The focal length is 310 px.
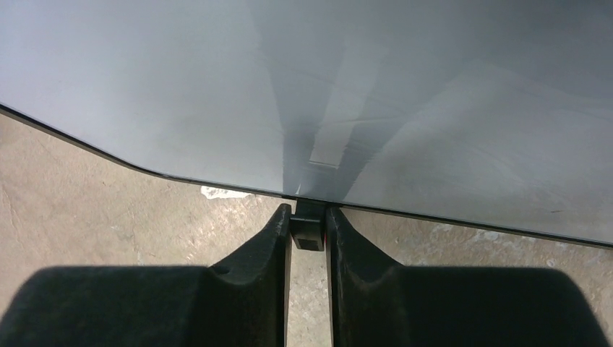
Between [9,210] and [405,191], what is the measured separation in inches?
9.60

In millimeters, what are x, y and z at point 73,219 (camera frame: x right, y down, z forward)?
(-147, 26, 191)

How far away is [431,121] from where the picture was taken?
83 millimetres

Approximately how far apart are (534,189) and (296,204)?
9.3cm

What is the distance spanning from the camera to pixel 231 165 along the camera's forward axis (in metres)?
0.129

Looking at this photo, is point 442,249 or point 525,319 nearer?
point 525,319

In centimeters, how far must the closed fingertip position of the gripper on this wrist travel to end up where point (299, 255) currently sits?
2.4

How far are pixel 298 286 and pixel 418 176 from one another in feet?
0.311

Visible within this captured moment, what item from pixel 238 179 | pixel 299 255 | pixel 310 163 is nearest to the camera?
pixel 310 163

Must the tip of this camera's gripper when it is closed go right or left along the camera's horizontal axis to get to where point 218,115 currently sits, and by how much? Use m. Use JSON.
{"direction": "left", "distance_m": 0.027}

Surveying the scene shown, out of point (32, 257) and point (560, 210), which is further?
point (32, 257)

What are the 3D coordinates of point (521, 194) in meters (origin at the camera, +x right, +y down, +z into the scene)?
(0.074, 0.006, 0.109)

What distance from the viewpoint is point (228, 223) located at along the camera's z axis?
0.560 feet

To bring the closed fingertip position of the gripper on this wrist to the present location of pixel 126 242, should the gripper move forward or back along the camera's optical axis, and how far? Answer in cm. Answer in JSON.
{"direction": "forward", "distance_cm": 3.8}

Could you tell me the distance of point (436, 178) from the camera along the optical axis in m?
0.110

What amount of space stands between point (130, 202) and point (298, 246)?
10.5 centimetres

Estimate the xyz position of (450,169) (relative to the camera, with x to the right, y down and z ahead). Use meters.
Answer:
(0.045, -0.003, 0.103)

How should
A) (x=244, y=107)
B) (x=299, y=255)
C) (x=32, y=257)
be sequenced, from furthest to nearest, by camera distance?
(x=32, y=257) → (x=299, y=255) → (x=244, y=107)

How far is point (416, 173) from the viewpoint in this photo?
0.109 m

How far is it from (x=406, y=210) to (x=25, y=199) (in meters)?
0.229

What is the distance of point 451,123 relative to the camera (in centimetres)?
8.2

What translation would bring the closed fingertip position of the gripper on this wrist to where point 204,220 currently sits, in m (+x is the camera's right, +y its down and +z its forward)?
(-0.058, -0.003, 0.025)

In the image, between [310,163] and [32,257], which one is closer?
[310,163]

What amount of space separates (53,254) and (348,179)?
20.2 cm

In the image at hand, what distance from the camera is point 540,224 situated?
13.0 centimetres

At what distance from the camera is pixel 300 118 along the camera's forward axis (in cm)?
9.1

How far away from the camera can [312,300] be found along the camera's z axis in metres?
0.170
